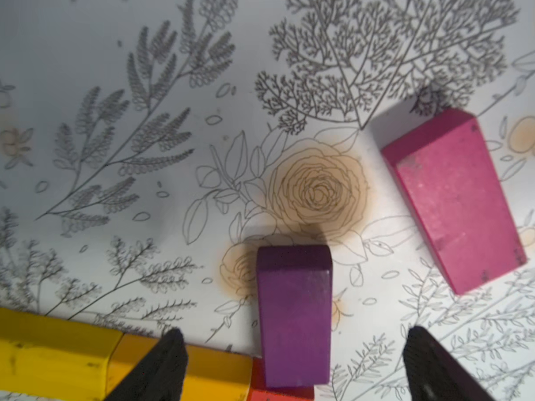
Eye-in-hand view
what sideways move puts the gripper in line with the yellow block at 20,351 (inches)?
Left by 4.4 inches.
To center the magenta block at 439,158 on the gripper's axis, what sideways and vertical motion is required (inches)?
Right by 1.8 inches / up by 1.9 inches.
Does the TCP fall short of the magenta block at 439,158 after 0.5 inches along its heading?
Yep.
